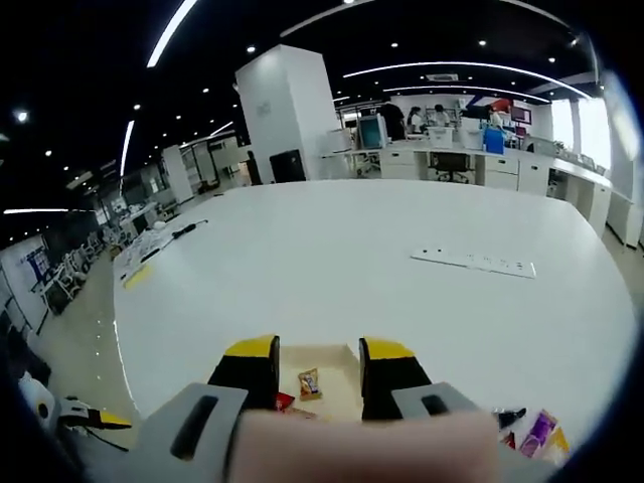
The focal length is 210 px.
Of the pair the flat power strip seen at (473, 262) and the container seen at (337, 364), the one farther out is the flat power strip.
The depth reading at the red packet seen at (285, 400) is 21 centimeters.
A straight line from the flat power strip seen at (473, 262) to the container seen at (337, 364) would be 33 centimeters long.
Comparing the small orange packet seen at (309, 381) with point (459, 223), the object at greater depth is point (459, 223).
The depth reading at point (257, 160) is 321 centimeters.
